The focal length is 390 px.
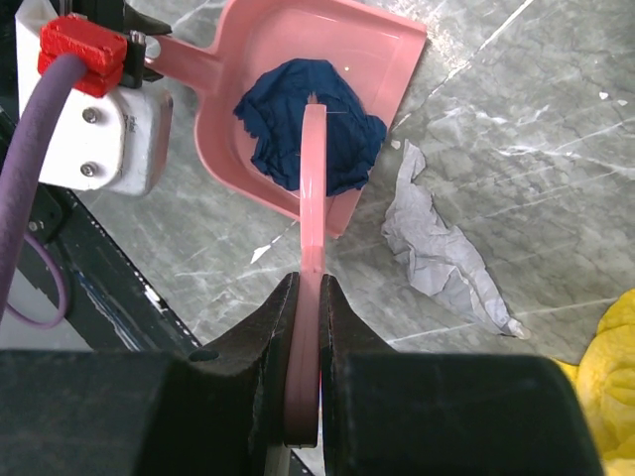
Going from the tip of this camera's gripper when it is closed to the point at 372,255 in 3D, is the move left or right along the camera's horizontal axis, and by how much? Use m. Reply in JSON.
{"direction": "right", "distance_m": 0.041}

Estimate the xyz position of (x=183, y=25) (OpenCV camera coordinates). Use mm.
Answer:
(-107, -160, 293)

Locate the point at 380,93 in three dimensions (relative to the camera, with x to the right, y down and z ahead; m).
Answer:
(0.037, -0.095, 0.260)

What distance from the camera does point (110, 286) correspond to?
1.264 feet

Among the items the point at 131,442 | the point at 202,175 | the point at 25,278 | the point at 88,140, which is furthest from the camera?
the point at 25,278

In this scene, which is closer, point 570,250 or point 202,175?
point 570,250

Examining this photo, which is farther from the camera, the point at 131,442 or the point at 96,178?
the point at 96,178

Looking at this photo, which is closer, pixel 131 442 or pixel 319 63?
pixel 131 442

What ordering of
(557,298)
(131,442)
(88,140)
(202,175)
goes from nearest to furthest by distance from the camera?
(131,442) < (88,140) < (557,298) < (202,175)

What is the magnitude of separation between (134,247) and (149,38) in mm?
188

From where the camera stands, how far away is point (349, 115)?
25.6cm

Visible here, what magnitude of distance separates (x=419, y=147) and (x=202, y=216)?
0.610ft

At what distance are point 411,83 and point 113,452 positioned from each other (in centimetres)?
26.3

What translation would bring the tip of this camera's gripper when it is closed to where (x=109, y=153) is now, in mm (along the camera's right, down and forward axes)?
(-72, -48, -9)

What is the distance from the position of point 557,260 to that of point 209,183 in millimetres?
262

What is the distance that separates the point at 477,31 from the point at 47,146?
235mm

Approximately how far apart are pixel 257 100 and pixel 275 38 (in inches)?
1.80

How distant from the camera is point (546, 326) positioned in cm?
26.5

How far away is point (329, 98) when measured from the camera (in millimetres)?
260

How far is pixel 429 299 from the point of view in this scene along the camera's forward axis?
0.287m

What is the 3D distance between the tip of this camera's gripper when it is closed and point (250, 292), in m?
0.198

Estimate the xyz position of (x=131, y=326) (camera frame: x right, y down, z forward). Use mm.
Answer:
(-194, 91, 390)

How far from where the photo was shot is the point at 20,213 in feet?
0.306

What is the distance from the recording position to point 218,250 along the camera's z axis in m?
0.335

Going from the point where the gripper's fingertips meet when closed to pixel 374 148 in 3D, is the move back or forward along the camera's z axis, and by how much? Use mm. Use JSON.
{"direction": "forward", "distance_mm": 109}

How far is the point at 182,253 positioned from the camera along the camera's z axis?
1.143 feet

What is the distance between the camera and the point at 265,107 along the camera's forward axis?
10.81 inches
